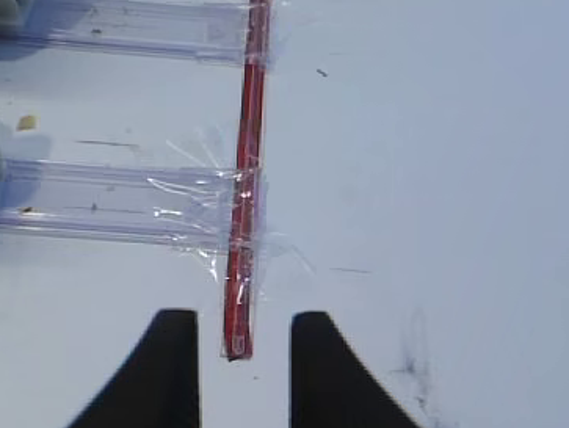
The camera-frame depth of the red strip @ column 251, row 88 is 39.4 cm.
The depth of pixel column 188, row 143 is 37.2 cm.
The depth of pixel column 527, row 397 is 32.8 cm.
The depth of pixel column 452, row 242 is 35.9 cm.
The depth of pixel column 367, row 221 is 35.8 cm.
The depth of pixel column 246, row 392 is 31.3 cm.
